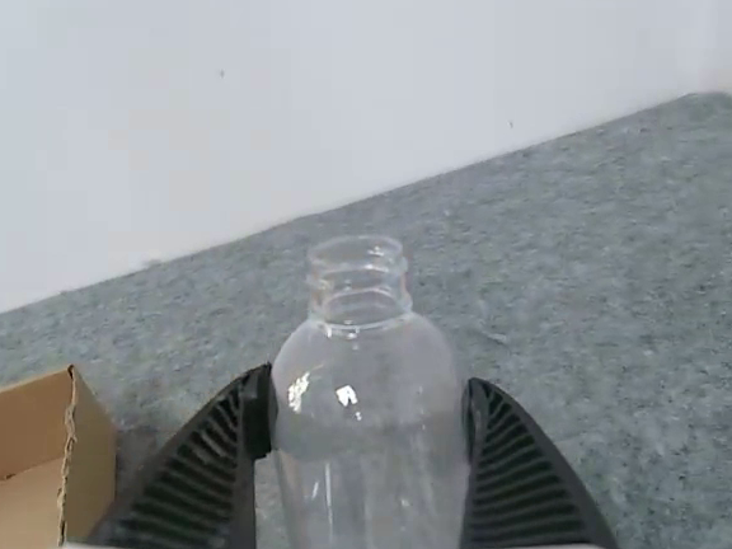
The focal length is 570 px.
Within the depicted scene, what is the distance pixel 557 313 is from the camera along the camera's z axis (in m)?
0.325

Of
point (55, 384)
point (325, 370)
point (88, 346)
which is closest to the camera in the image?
point (325, 370)

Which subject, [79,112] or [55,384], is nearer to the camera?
[55,384]

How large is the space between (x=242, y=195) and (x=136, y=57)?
0.391 feet

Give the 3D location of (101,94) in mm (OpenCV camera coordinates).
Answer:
(-178, -121, 393)

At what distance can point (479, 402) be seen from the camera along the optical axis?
0.116 metres

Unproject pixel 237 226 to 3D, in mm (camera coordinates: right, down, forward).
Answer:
(-104, -39, 467)

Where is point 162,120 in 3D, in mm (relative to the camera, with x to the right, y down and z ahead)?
(-144, -109, 411)

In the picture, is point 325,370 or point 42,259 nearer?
point 325,370

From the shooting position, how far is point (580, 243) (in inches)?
14.68

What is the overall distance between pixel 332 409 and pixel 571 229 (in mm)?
313

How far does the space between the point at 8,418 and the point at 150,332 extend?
111 mm

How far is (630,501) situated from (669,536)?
18mm

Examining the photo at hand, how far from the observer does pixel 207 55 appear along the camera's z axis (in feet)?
1.305

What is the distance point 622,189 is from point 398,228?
16.6 cm

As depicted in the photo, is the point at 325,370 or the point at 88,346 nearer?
the point at 325,370

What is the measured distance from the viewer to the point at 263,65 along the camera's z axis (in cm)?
41.0

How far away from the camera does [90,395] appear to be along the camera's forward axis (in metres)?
0.295

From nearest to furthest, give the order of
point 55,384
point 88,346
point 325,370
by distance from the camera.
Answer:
1. point 325,370
2. point 55,384
3. point 88,346

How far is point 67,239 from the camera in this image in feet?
1.432

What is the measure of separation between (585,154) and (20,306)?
465 mm

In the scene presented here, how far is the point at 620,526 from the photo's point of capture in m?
0.221

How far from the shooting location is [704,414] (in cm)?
25.2
